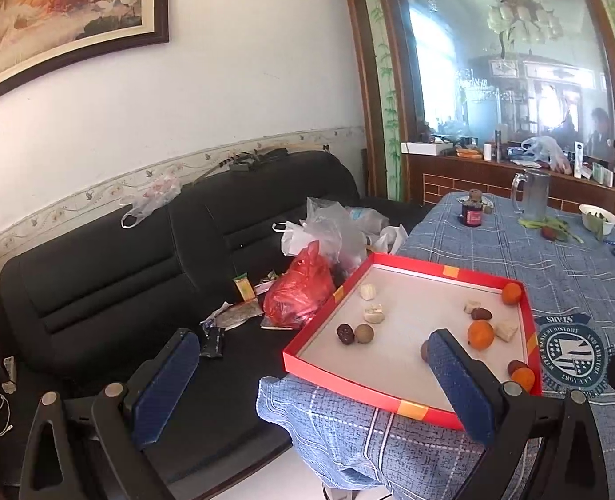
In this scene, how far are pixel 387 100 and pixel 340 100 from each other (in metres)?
0.352

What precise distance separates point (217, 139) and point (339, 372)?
4.054 feet

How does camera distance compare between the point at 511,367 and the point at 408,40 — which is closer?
the point at 511,367

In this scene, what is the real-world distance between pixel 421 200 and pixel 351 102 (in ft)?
2.858

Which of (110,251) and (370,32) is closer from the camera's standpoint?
(110,251)

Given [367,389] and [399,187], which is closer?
[367,389]

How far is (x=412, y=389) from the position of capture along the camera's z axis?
226 mm

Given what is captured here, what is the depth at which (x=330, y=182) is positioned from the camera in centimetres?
140.0

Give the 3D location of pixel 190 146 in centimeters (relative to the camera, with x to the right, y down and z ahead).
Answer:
(-54.0, -47.2, 111.7)

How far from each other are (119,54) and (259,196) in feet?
3.133

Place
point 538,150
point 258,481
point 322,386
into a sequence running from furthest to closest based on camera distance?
point 538,150
point 258,481
point 322,386

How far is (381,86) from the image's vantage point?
4.710ft

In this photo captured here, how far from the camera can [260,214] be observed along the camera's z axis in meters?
1.141

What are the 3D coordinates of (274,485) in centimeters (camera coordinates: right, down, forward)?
(-10.8, 73.2, 61.7)

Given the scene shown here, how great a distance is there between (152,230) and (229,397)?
62.2 centimetres

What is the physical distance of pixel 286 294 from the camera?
77.3cm

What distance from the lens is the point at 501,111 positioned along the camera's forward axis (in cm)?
101.6

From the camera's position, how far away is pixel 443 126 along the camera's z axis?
134.7cm

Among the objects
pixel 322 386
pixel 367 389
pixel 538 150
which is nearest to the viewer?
pixel 367 389

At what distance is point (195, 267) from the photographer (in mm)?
945

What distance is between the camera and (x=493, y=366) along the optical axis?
0.228 metres

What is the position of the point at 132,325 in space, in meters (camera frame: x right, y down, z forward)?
(-0.590, 0.251, 0.763)

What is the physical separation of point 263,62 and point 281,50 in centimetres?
15.9
